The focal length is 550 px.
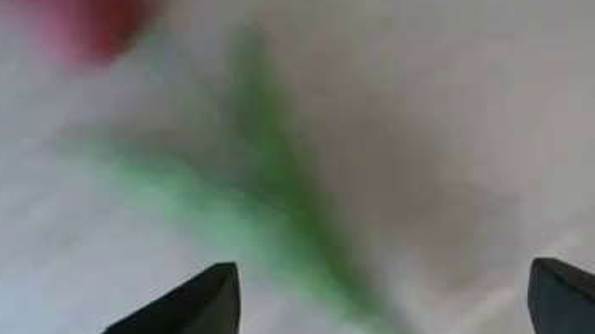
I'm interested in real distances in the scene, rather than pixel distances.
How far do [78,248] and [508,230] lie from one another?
5.18 inches

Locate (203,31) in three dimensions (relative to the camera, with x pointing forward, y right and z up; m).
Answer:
(0.167, -0.028, 0.041)

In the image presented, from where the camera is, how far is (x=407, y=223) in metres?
0.164

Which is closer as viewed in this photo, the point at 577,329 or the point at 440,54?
the point at 577,329

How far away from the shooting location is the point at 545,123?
0.531 feet

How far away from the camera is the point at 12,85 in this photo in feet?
0.559

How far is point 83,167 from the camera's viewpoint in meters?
0.169

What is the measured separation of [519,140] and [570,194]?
23 millimetres

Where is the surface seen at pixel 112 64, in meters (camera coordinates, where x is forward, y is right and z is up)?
(0.168, -0.055, 0.030)

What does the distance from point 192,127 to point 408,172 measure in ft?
0.218

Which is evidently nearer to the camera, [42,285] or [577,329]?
[577,329]

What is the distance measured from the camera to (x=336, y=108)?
16.5 centimetres

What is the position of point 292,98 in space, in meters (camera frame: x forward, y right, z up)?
(0.165, -0.001, 0.020)

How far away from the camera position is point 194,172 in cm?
16.4

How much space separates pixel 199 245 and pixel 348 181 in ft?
0.161

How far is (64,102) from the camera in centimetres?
16.9

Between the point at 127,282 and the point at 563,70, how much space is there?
148 mm

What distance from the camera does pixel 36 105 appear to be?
0.170m

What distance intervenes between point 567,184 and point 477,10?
0.059m

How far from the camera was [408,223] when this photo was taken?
0.537ft
